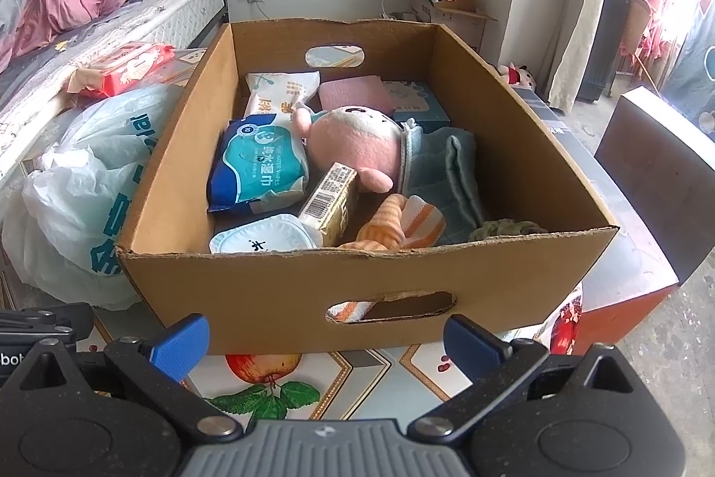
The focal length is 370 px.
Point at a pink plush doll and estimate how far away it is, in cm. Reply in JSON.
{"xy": [359, 147], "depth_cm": 30.6}
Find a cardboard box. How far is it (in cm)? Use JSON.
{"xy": [418, 270], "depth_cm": 18.5}
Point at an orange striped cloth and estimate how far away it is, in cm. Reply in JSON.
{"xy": [398, 226], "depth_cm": 27.3}
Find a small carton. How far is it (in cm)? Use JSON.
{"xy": [330, 206], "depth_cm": 27.5}
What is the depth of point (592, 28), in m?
1.156
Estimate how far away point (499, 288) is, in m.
0.211
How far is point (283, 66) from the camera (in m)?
0.470
